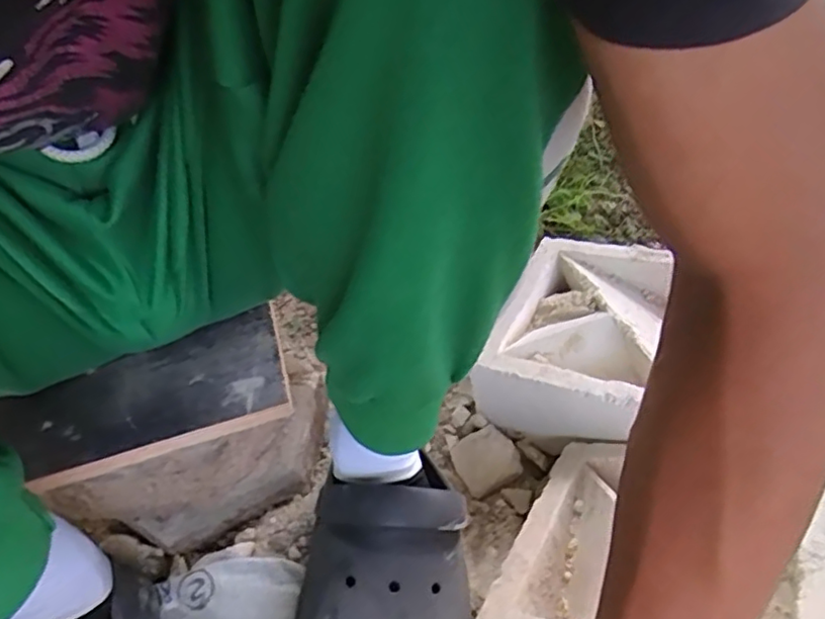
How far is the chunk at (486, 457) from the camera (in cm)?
56.8
